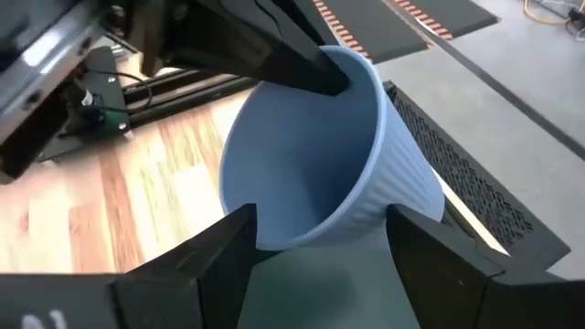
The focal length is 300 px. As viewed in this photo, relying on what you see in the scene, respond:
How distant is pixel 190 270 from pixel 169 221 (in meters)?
0.330

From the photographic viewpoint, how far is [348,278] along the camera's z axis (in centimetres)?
32.0

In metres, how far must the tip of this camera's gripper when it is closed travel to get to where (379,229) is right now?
0.028

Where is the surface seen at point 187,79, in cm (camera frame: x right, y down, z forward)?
(-17.9, -14.6, 49.3)

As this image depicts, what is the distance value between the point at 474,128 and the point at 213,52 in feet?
5.531

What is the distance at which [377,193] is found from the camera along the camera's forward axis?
0.338ft

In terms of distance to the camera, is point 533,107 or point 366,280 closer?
point 366,280

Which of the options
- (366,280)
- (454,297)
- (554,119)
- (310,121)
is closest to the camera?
(454,297)

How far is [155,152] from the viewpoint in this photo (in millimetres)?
422

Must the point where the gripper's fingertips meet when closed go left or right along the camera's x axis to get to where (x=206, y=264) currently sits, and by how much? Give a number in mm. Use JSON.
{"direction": "left", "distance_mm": 29}

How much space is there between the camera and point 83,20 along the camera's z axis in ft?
0.295

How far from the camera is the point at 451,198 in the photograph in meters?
0.362

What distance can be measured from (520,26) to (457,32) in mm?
400

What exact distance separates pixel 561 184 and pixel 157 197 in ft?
5.413

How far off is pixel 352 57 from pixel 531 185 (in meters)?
1.568

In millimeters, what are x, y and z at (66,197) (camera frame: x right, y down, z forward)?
(-297, 42, 381)

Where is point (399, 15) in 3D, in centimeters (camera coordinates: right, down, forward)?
(79.2, -112.9, 221.0)

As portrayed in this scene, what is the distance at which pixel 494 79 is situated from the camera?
5.695 ft

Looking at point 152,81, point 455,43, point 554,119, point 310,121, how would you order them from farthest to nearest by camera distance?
point 455,43
point 554,119
point 152,81
point 310,121

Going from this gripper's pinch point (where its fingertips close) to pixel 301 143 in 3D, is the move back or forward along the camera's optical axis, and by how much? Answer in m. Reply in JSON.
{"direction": "forward", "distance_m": 0.062}

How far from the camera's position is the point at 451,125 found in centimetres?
151.6

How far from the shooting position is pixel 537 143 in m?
1.442

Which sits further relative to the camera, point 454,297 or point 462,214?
point 462,214

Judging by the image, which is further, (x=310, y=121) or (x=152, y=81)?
(x=152, y=81)

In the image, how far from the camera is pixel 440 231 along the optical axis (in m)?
0.080

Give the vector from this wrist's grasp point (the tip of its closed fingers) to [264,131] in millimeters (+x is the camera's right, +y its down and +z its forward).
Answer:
(-27, -37, 48)

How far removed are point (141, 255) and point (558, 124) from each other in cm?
196.8
